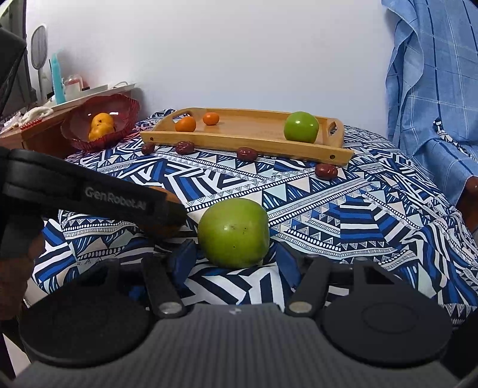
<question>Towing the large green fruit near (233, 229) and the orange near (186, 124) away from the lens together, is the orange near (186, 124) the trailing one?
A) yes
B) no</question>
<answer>B</answer>
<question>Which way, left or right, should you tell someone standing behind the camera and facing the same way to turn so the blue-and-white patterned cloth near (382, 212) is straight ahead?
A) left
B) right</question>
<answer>B</answer>
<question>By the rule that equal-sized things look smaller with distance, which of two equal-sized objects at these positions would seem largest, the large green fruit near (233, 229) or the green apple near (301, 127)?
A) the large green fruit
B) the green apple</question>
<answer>A</answer>
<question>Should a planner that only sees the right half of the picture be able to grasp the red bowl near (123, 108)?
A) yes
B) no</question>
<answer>B</answer>
